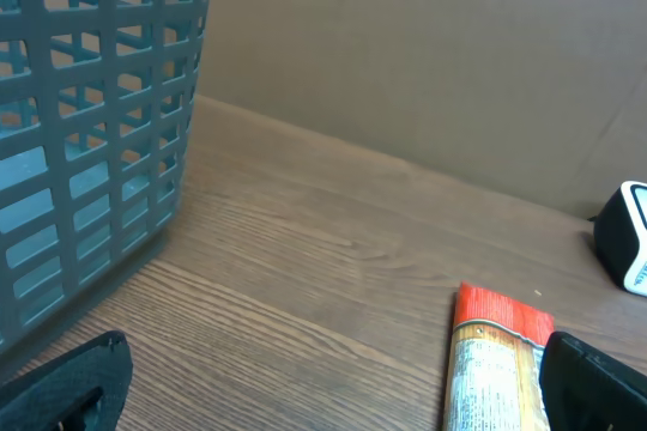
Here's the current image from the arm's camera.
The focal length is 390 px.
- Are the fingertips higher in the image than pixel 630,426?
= yes
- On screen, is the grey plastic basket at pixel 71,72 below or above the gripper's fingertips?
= above
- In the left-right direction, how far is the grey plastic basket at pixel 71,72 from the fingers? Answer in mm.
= 113 left
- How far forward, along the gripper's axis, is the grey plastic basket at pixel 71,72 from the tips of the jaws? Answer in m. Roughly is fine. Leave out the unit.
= 0.11
